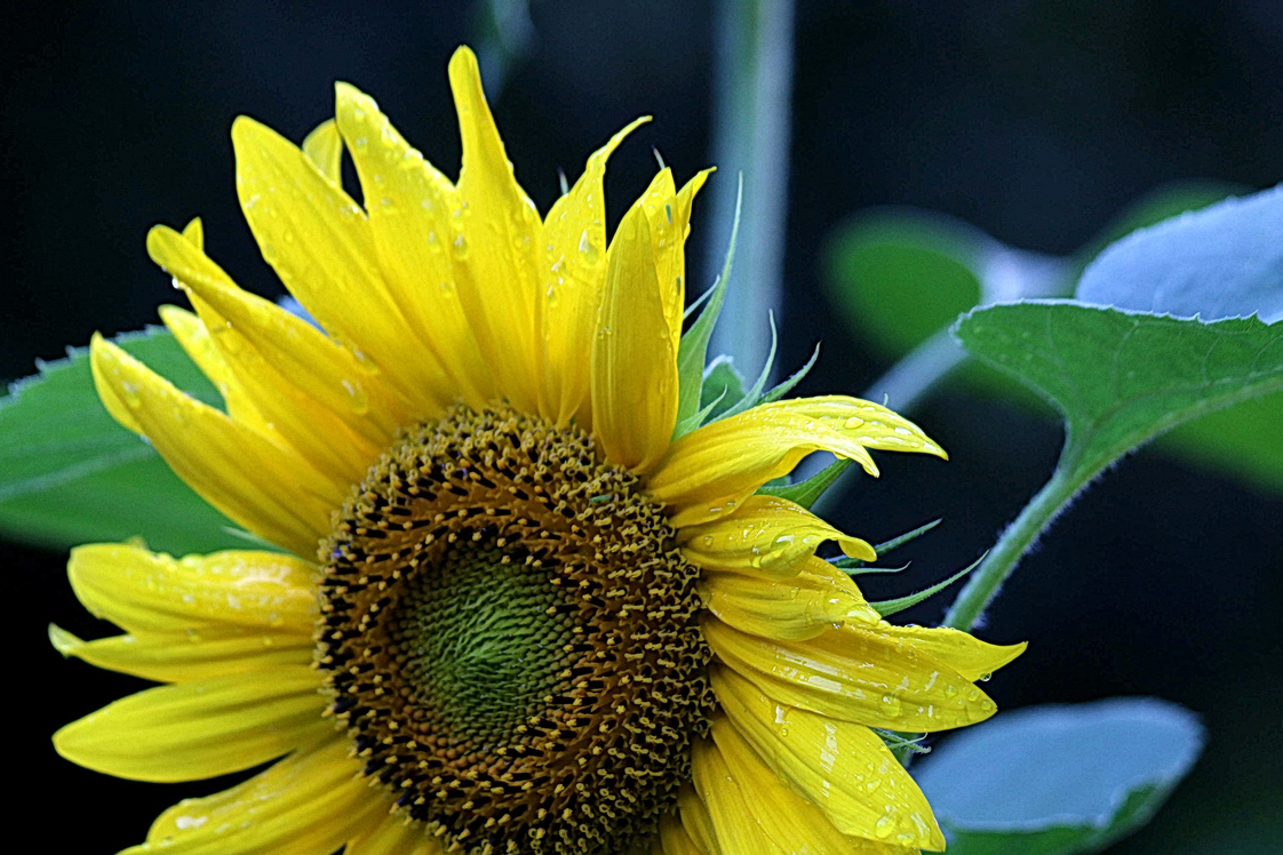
What's the distance from my viewpoint to the brown disk floret? Tell me briefly. About 0.346 m from the camera.
From the camera, how far is the flower head? Tell me briefly. Close to 0.346 m.
How far off is point (638, 409) from whoever took this picture? Tell me briefly. Somewhere near 0.322 m.
What's the camera's distance to the wet yellow petal at (497, 247)? Tell me briefly. Estimated at 0.318 m.
Along the viewing direction, how far away is point (334, 218)? Tell me briefly. Around 0.329 m.
what is distance between point (603, 439) and the wet yellow petal at (497, 247)
Tell me briefly. roughly 0.030 m
does point (747, 808) sit further than 0.76 m away from the lens no
